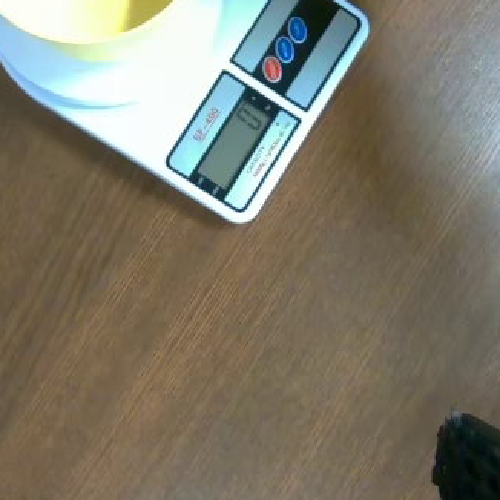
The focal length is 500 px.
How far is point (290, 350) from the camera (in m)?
0.303
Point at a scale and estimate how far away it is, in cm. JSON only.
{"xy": [207, 106], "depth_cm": 29.4}
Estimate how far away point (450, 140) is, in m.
0.311
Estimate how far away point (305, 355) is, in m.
0.303
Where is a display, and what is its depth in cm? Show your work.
Position in the image: (246, 128)
Endpoints: (211, 180), (257, 109)
Size in the image = √((257 - 211)² + (180 - 109)²) = 85 px
Real size ≈ 5.1 cm
Distance = focal length × real size / size in the image = 500 × 5.1 / 85 = 30.0 cm
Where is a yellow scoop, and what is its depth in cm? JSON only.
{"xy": [106, 20], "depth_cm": 25.3}
